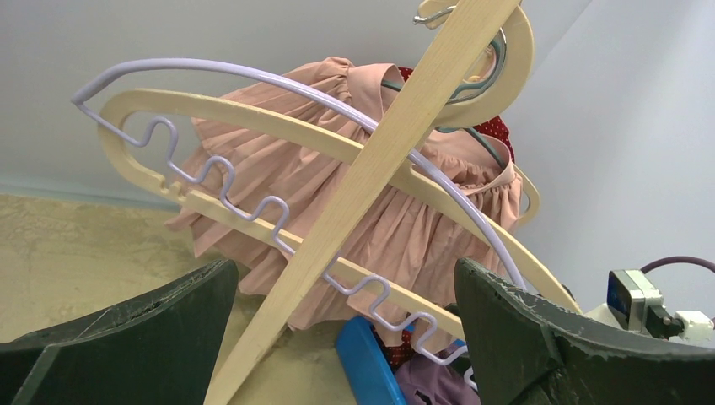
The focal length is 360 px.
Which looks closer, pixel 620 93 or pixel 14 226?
pixel 14 226

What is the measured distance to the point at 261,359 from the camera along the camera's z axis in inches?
23.28

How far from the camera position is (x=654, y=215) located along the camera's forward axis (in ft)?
2.345

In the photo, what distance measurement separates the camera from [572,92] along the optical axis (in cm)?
86.4

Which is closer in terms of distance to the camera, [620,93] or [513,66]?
[513,66]

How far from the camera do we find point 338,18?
616 millimetres

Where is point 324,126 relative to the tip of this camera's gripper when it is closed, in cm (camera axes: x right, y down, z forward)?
(-3.4, -11.0, 24.3)

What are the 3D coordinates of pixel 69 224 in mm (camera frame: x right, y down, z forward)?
(-485, 31, 592)

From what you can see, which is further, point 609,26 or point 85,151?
point 609,26

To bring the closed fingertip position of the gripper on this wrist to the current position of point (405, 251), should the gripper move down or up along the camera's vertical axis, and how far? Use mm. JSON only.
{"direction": "down", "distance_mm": 31}

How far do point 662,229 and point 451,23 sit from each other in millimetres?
773

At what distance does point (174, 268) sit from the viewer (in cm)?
63.3

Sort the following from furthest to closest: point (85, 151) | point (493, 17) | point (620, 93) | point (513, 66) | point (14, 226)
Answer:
point (620, 93) > point (85, 151) > point (14, 226) > point (513, 66) > point (493, 17)

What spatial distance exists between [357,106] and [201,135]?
17.8 cm

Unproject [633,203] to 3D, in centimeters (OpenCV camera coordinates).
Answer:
(56.2, -0.5, 74.4)

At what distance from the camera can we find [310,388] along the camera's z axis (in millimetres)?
598

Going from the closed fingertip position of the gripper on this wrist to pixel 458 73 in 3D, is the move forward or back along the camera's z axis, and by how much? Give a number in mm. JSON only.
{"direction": "forward", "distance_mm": 29}

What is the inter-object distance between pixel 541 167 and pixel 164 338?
37.82 inches

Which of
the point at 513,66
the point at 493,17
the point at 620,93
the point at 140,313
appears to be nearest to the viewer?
the point at 140,313

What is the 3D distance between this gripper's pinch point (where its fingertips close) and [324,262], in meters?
0.096

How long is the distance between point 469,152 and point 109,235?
0.603 m

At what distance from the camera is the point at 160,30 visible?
53.4 centimetres

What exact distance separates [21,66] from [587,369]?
715 mm

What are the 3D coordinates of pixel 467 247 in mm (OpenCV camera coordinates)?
(137, 54, 475)

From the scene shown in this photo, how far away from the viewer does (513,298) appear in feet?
0.322

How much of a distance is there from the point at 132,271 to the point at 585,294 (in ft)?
2.943

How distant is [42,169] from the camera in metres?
0.606
